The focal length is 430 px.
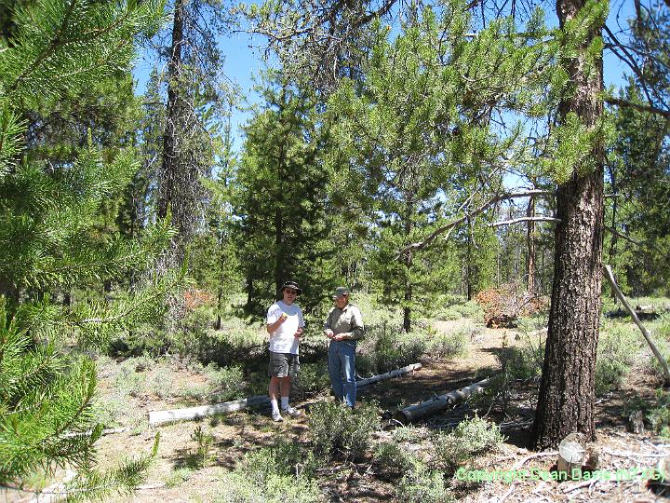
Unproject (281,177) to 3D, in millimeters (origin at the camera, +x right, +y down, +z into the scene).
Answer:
(-1264, -1747, 10227)

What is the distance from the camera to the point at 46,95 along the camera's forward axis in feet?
6.64

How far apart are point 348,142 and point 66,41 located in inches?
122

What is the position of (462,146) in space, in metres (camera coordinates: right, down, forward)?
(1.15, -0.95, 3.92)

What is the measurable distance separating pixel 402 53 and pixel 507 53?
948 millimetres

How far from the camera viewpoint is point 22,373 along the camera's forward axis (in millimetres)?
1780

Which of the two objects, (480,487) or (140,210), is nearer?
(480,487)

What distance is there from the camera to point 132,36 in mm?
1982

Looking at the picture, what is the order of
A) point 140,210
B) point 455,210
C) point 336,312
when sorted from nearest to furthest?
point 455,210 → point 336,312 → point 140,210

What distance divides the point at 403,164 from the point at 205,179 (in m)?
7.02

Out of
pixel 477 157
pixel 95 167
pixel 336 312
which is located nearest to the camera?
pixel 95 167

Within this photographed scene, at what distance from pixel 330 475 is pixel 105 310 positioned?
140 inches

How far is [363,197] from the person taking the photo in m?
4.86

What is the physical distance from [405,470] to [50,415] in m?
3.92

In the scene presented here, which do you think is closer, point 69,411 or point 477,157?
point 69,411

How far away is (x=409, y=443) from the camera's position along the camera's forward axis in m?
5.24

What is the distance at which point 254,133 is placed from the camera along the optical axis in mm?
10211

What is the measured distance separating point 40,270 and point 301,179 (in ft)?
27.0

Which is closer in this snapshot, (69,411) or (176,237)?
(69,411)

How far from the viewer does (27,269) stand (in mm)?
2057

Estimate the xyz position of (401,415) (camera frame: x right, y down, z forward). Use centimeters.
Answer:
(91, 225, 595)

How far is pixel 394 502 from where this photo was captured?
13.6 ft

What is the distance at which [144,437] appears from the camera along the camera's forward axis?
6328 mm
